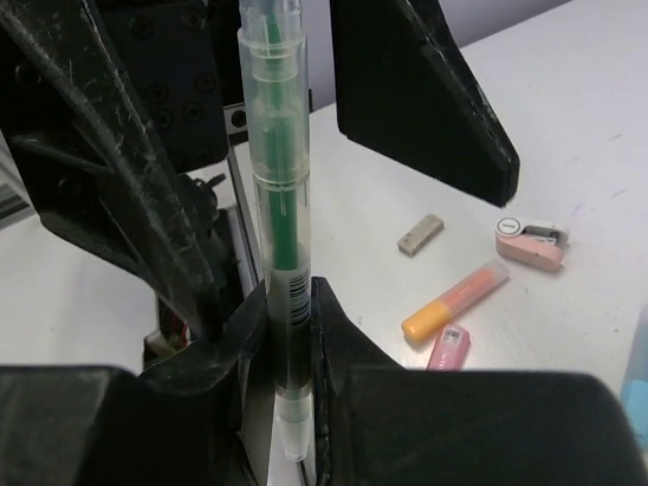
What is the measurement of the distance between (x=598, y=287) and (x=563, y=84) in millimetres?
317

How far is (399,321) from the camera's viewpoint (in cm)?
45.9

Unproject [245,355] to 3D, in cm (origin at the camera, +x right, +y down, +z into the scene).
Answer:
(-1.4, 2.0, 8.5)

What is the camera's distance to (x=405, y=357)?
434mm

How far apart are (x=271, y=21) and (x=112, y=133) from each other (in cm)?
3.5

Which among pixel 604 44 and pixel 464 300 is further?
pixel 604 44

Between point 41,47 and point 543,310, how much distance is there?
1.420ft

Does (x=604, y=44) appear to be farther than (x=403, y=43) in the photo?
Yes

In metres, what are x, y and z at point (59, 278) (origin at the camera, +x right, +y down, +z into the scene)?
(-0.384, 0.052, 0.662)

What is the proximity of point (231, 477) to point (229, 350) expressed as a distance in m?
0.023

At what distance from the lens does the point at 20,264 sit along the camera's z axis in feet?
2.342

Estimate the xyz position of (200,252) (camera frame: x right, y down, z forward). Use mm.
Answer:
(-21, 2, 80)

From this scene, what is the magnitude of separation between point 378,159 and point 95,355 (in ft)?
1.415

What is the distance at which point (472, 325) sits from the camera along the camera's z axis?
0.434 m

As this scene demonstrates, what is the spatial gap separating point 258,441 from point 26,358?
2.017 ft

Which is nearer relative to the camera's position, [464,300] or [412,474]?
[412,474]

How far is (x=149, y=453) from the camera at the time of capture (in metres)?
0.043

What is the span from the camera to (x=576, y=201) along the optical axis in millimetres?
485

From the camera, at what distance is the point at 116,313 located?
0.583 metres

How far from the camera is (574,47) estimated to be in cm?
64.8

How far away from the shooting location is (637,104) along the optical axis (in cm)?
54.6

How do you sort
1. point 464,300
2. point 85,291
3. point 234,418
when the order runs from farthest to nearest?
point 85,291 → point 464,300 → point 234,418

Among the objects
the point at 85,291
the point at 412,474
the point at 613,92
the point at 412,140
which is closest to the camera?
the point at 412,474
